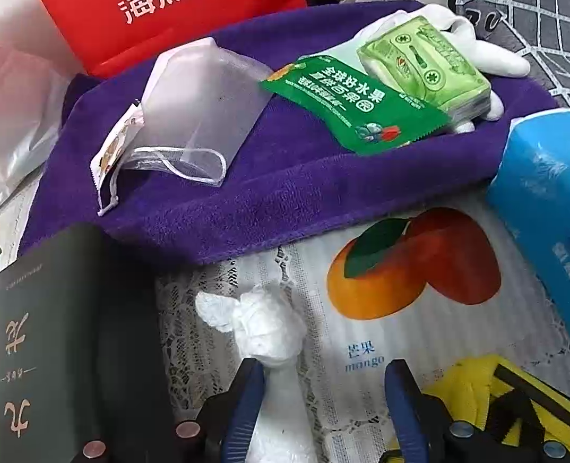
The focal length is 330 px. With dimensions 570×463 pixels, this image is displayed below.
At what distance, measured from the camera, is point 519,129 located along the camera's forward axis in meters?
0.102

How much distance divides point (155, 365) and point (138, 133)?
13.6cm

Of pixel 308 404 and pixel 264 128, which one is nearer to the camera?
pixel 308 404

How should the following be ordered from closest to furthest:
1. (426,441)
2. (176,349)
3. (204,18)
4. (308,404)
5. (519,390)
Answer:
1. (426,441)
2. (519,390)
3. (308,404)
4. (176,349)
5. (204,18)

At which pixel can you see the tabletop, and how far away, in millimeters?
(382, 334), 127 millimeters

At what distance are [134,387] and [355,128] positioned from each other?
15.1 cm

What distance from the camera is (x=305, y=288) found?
0.144 metres

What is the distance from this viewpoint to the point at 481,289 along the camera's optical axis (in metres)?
0.127

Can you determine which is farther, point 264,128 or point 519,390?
point 264,128

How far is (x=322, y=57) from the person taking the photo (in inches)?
8.09

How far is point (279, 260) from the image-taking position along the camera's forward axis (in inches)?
6.05

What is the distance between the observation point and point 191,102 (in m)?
0.194

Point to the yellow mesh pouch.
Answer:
(514, 433)

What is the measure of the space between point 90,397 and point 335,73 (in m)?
0.208

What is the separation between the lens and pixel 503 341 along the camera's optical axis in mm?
112

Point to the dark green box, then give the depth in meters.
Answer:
[47, 356], 0.084 meters

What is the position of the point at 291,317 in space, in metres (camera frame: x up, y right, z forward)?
(-0.034, 0.002, 0.126)

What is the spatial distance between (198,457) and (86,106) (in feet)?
0.965

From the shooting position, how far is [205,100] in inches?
7.74

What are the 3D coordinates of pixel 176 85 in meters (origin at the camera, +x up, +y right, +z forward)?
(0.102, -0.076, 0.201)

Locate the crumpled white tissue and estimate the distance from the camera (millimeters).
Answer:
(265, 324), 122 millimeters
